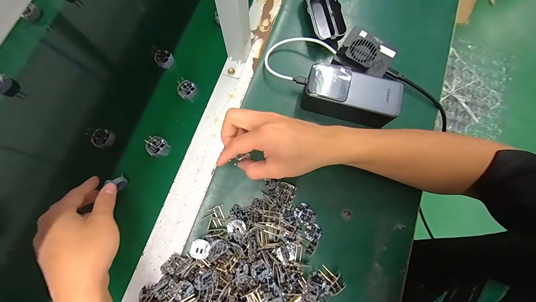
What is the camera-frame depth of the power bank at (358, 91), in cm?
33.5
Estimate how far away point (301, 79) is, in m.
0.348
